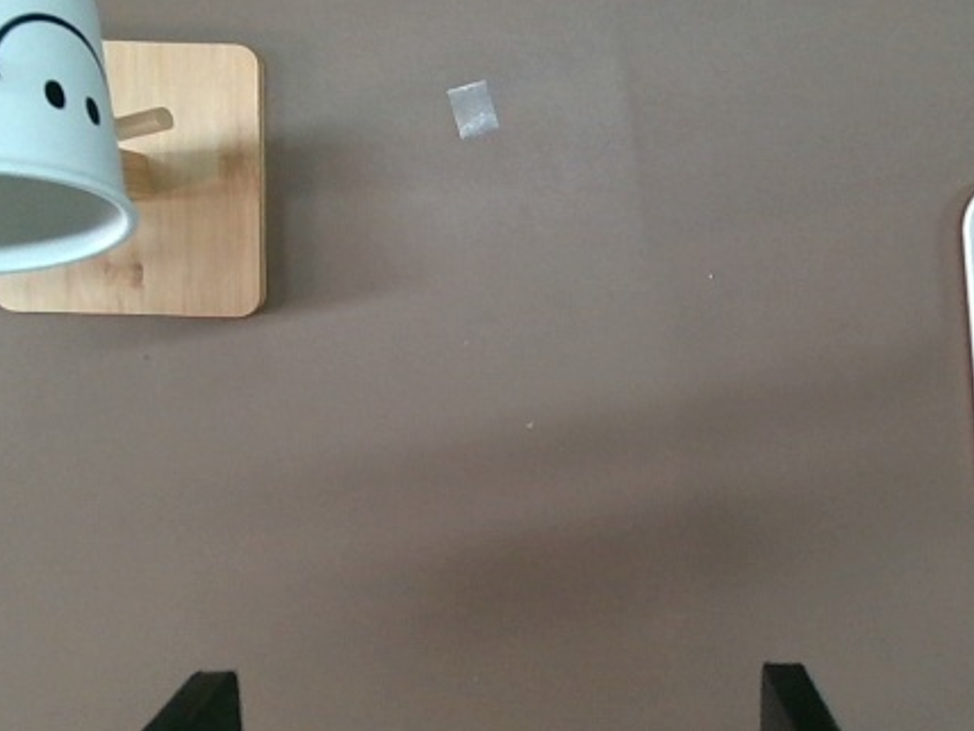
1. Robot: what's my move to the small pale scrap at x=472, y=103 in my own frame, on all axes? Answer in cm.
left: 4.4 centimetres, then up: 17.9 centimetres, then forward: 38.0 centimetres
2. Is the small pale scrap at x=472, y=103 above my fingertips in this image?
yes
